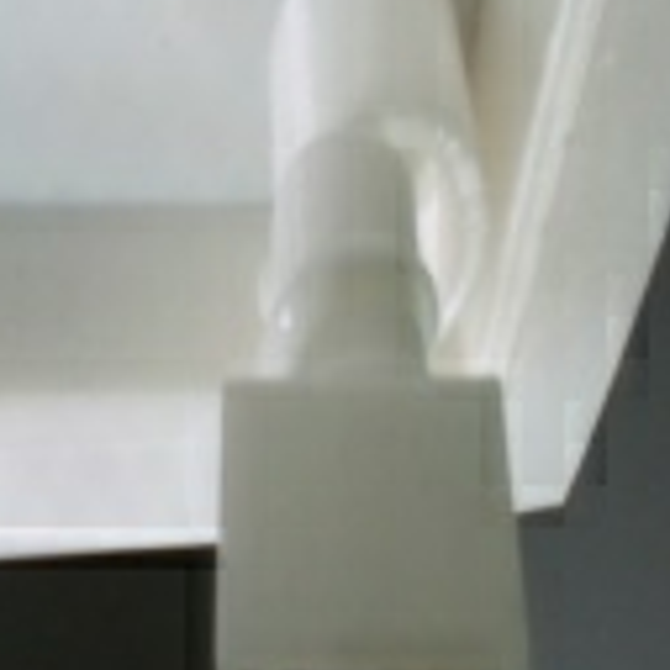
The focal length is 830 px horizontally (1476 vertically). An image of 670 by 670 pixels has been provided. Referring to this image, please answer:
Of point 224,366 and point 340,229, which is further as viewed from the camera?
point 224,366

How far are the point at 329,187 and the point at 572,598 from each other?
0.170 metres

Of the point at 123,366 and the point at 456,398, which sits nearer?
the point at 456,398

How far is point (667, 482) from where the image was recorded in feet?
0.722

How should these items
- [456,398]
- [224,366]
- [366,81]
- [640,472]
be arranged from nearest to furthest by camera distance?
[456,398] → [366,81] → [224,366] → [640,472]

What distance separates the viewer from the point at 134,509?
14.9cm

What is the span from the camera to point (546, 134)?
125mm

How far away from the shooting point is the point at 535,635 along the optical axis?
0.814 feet

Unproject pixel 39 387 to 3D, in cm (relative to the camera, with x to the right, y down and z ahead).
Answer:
(-4.9, 0.5, 13.7)

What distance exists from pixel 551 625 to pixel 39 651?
5.73 inches

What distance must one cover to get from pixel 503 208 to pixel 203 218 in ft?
0.182

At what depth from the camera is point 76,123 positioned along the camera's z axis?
0.474 ft

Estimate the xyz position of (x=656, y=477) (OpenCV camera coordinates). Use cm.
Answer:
(8.4, 2.1, 21.9)

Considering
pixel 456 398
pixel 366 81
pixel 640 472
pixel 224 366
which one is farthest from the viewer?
pixel 640 472

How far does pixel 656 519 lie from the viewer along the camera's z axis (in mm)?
228

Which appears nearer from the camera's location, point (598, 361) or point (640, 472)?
point (598, 361)

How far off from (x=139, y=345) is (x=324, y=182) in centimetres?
5.8

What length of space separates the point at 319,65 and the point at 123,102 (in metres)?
0.038

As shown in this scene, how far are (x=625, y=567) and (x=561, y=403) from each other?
9.8 cm

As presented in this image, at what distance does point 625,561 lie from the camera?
0.236 metres

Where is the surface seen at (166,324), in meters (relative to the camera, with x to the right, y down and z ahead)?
(-0.029, -0.001, 0.145)

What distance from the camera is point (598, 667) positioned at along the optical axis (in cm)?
26.2

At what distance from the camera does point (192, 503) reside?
0.494 feet
